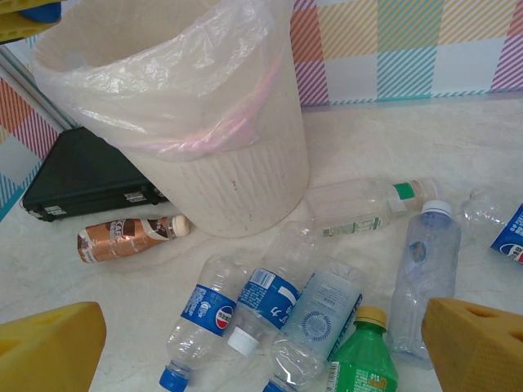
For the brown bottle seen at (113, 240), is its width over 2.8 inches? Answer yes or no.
No.

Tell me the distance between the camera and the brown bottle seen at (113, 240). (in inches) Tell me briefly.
Approximately 18.6 inches.

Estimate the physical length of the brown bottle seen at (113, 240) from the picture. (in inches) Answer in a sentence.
It's 6.6 inches long.

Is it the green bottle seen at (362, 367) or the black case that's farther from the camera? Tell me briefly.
The black case, I'd say.

